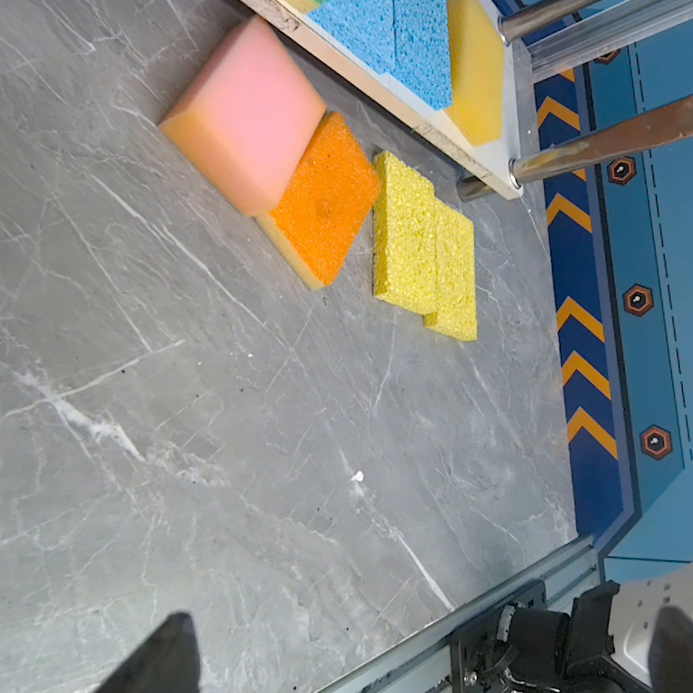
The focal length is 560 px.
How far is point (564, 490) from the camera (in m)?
0.770
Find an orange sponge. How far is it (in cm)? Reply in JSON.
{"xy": [333, 189], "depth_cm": 41.0}
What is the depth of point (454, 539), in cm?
52.2
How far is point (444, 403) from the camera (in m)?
0.538
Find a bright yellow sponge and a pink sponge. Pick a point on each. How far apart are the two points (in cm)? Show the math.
Bright yellow sponge: at (449, 321), depth ≈ 53.7 cm
Pink sponge: at (250, 110), depth ≈ 33.9 cm
Offset across the image ≈ 17.5 cm
Depth offset = 53.7 − 33.9 = 19.8 cm
Total distance = √(offset across the image² + depth offset²) = √(17.5² + 19.8²) = 26.4 cm
